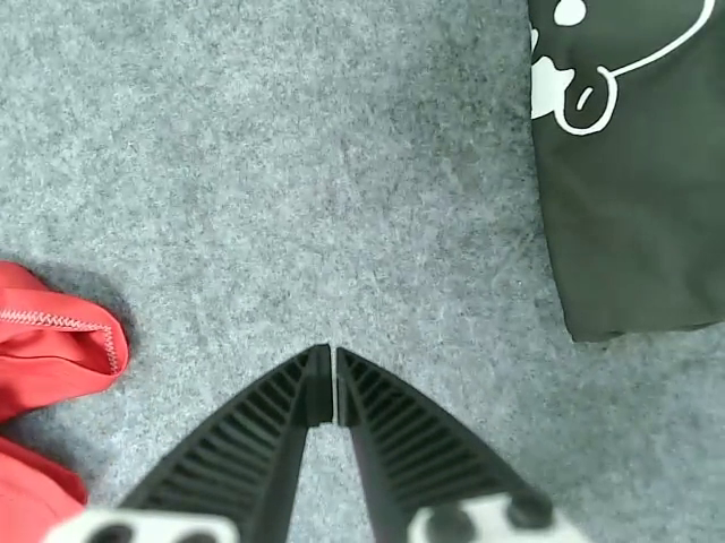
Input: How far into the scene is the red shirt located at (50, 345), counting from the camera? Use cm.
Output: About 23.4 cm.
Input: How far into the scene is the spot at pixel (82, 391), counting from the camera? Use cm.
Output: About 24.5 cm.
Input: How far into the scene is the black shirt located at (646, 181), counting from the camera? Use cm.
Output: About 20.9 cm.
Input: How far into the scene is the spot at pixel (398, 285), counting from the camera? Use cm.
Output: About 23.5 cm.
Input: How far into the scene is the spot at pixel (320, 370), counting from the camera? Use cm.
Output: About 12.1 cm.
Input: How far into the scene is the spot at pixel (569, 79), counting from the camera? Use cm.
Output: About 20.7 cm.
